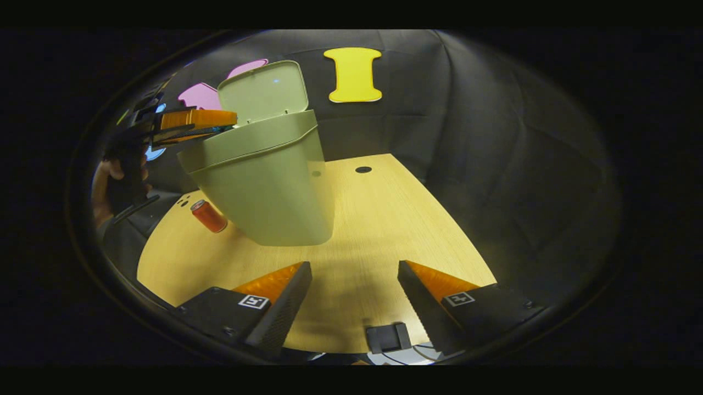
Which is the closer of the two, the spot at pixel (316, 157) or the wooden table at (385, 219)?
the spot at pixel (316, 157)
